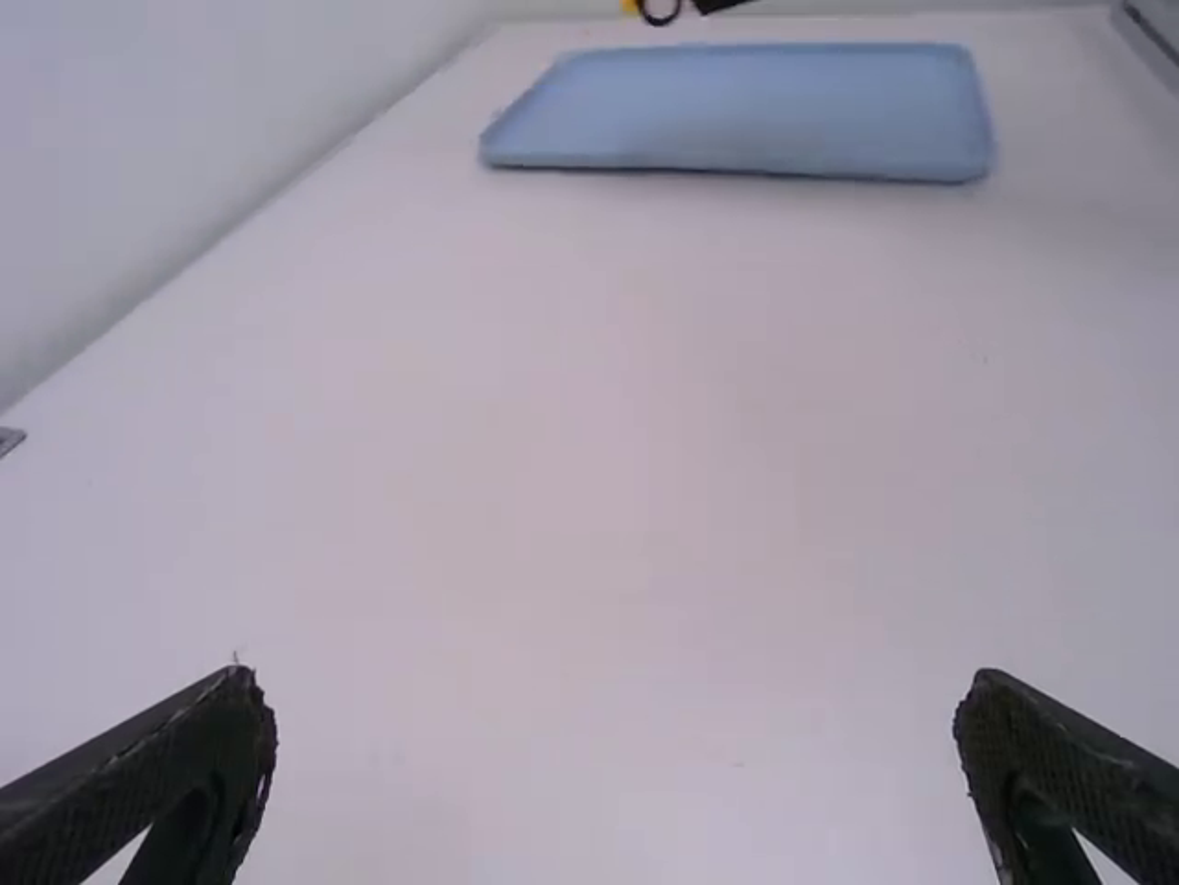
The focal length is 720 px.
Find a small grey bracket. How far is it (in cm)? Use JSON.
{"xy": [10, 437], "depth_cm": 36.2}
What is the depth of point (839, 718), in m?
0.22
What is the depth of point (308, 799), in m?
0.22
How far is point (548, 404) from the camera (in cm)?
34.4
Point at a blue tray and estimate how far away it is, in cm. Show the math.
Location: (787, 109)
Edge pixels: (503, 113), (986, 113)
Size in pixels = 986 - 503 = 483 px
Physical size ≈ 38.5 cm
Depth = focal length · physical size / size in pixels = 720 · 38.5 / 483 = 57.4 cm
